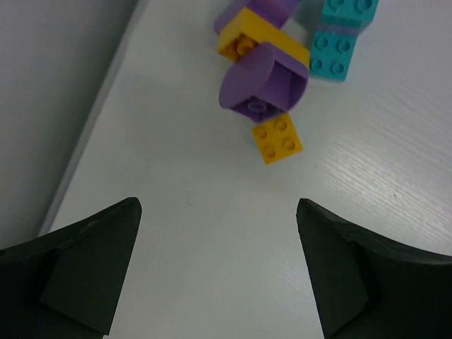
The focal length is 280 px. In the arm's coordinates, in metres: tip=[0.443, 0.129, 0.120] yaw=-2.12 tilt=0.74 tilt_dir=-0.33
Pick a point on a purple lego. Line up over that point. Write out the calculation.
Purple lego: at (264, 85)
Going straight down, the gripper lands at: (246, 170)
Gap right in the image ~ 0.021 m
Gap up in the image ~ 0.067 m
Image right, in the arm's axes = (cos(yaw), sin(yaw)) = (cos(-2.12), sin(-2.12)) = (-0.522, -0.853)
Image up, in the arm's axes = (-sin(yaw), cos(yaw)) = (0.853, -0.522)
Move = gap right * image right + gap up * image up = 0.021 * (-0.522, -0.853) + 0.067 * (0.853, -0.522) = (0.046, -0.053) m
Goal = tip + move = (0.443, 0.129) + (0.046, -0.053) = (0.489, 0.076) m
Length of the move = sqrt(0.046**2 + (-0.053)**2) = 0.070 m
Lined up already (within 0.02 m)? 0.070 >= 0.02, so no
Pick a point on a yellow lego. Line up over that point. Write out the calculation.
Yellow lego: at (277, 138)
Going straight down, the gripper lands at: (246, 170)
Gap right in the image ~ 0.030 m
Gap up in the image ~ 0.032 m
Image right, in the arm's axes = (cos(yaw), sin(yaw)) = (cos(-2.12), sin(-2.12)) = (-0.522, -0.853)
Image up, in the arm's axes = (-sin(yaw), cos(yaw)) = (0.853, -0.522)
Move = gap right * image right + gap up * image up = 0.030 * (-0.522, -0.853) + 0.032 * (0.853, -0.522) = (0.012, -0.042) m
Goal = tip + move = (0.443, 0.129) + (0.012, -0.042) = (0.455, 0.087) m
Length of the move = sqrt(0.012**2 + (-0.042)**2) = 0.044 m
Lined up already (within 0.02 m)? 0.044 >= 0.02, so no
